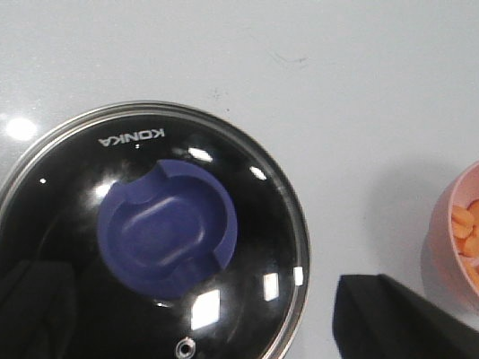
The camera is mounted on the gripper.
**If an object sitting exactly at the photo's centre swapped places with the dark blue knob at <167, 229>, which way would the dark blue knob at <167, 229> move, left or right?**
right

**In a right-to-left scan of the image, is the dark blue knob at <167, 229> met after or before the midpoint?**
after

